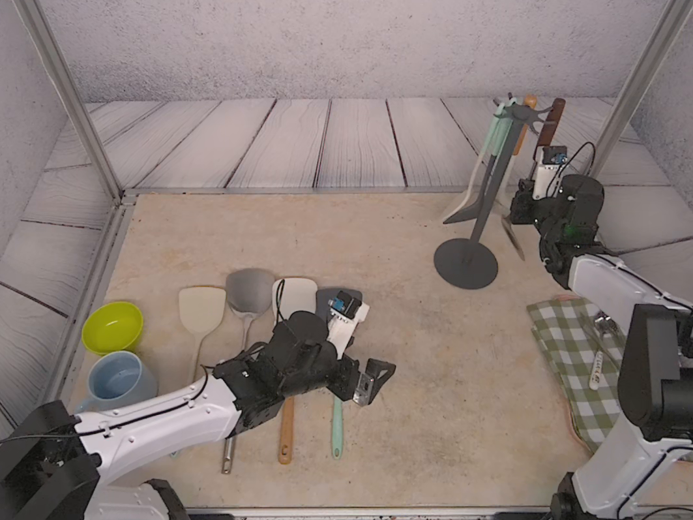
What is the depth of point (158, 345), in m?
0.973
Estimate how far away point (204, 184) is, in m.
1.266
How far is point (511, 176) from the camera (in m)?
0.935
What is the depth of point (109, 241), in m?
1.171
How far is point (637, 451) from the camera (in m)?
0.536
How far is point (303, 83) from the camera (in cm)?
105.4
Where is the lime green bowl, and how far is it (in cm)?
(113, 326), 97.8 cm
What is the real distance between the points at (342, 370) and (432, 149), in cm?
65.7
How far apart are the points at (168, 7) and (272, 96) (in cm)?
26.9
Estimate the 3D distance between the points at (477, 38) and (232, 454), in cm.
89.6
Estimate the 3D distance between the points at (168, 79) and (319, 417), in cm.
74.8
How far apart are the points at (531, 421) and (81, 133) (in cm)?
108.7
